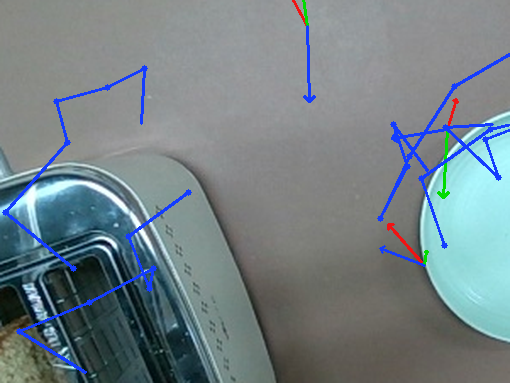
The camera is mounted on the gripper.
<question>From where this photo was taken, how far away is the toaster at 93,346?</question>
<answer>I'd say 40.9cm.</answer>
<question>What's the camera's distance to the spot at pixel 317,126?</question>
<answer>Somewhere near 54.6cm.</answer>
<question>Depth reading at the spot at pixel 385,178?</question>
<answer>54.3cm, roughly.</answer>
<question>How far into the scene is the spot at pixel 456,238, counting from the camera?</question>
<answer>Roughly 53.3cm from the viewpoint.</answer>
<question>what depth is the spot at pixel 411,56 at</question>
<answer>Maybe 53.0cm.</answer>
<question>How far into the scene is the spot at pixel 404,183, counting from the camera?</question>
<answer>It's roughly 54.1cm from the lens.</answer>
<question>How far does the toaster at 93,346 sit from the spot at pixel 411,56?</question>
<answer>About 32.5cm apart.</answer>
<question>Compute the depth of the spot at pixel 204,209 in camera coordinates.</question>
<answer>About 52.6cm from the camera.</answer>
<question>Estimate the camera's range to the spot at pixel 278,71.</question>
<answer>Close to 54.6cm.</answer>
